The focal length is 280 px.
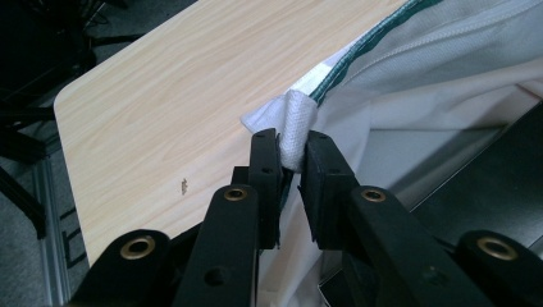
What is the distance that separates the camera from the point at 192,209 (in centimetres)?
25.2

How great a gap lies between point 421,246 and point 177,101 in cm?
29.0

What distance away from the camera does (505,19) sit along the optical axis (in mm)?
116

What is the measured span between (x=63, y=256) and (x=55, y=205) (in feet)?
0.68

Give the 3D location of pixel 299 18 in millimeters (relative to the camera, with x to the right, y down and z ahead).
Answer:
(31, -151, 308)

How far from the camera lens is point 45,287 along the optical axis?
0.91 meters

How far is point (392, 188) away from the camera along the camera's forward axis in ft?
0.71

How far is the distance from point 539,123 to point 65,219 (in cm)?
126.1

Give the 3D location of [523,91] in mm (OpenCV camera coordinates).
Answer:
(195, -48, 214)

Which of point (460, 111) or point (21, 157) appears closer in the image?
point (460, 111)

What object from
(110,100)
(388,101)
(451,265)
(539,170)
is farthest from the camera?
(110,100)

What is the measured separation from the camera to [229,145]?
0.878 ft

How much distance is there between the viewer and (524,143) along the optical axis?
0.16 metres

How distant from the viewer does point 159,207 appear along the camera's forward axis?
0.26 m

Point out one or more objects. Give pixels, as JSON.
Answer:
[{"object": "green edging", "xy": [340, 70]}]

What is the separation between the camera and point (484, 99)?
0.22 m

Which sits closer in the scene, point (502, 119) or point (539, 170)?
point (539, 170)

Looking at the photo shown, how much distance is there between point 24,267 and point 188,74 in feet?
3.60
